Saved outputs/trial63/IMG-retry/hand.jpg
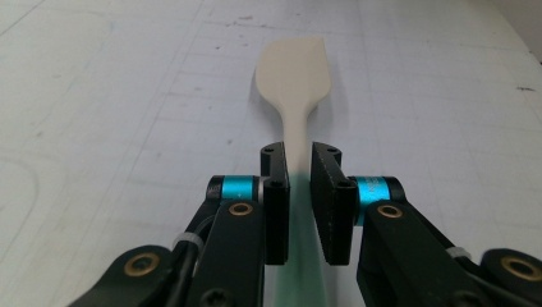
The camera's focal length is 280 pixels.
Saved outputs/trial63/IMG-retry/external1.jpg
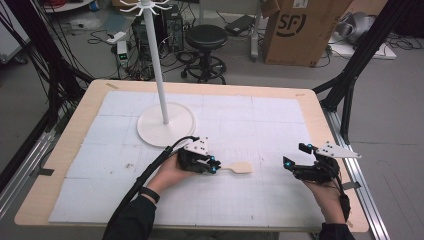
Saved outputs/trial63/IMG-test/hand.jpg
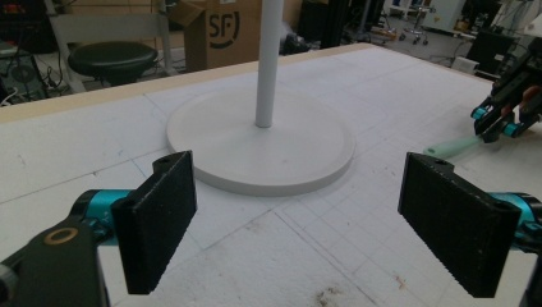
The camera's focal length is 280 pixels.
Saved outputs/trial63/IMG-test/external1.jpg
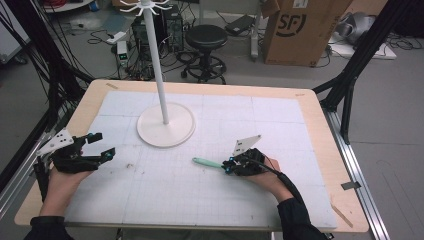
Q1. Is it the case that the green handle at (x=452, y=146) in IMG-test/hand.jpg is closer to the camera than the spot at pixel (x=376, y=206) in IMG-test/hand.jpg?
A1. no

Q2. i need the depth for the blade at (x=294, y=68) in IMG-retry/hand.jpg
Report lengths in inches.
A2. approx. 6.3 in

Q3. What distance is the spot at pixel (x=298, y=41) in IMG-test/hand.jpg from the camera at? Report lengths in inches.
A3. approx. 99.1 in

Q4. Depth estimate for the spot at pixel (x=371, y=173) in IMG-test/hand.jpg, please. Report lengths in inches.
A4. approx. 11.1 in

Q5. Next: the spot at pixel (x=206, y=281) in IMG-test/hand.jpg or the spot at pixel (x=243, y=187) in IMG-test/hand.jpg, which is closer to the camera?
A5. the spot at pixel (x=206, y=281) in IMG-test/hand.jpg

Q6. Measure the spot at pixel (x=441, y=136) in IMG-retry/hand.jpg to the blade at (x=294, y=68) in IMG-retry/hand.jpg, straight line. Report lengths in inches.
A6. approx. 3.5 in

